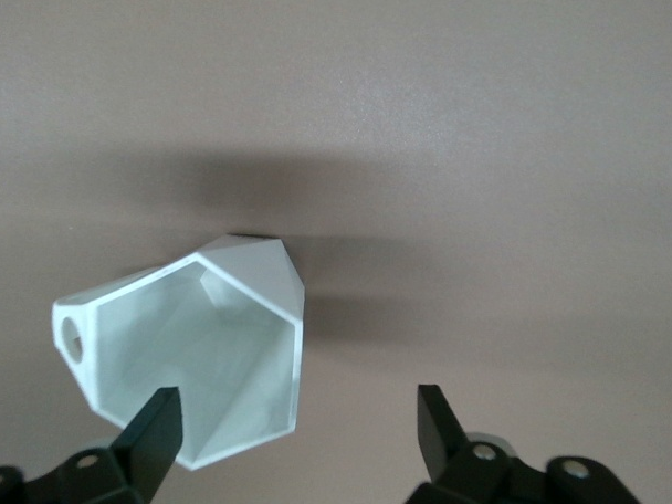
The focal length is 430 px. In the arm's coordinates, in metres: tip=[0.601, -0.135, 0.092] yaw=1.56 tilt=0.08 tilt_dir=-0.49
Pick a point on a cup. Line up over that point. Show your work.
Cup: pixel (192, 344)
Going straight down, the gripper lands at: (300, 389)
Gap right in the image ≈ -0.061 m
Gap up in the image ≈ -0.005 m (as if seen from straight overhead; perspective puts the point's pixel above the landing spot)
Image right, in the arm's axes = (cos(yaw), sin(yaw)) = (cos(1.56), sin(1.56)) = (0.011, 1.000)
Image up, in the arm's axes = (-sin(yaw), cos(yaw)) = (-1.000, 0.011)
Move = gap right · image right + gap up · image up = -0.061 · (0.011, 1.000) + (-0.005) · (-1.000, 0.011) = (0.004, -0.061) m
New position = tip + move = (0.601, -0.135) + (0.004, -0.061) = (0.605, -0.196) m
Length of the move = √(0.004² + (-0.061)²) = 0.061 m
Lined up to begin with (within 0.02 m)? 0.061 ≥ 0.02, so no
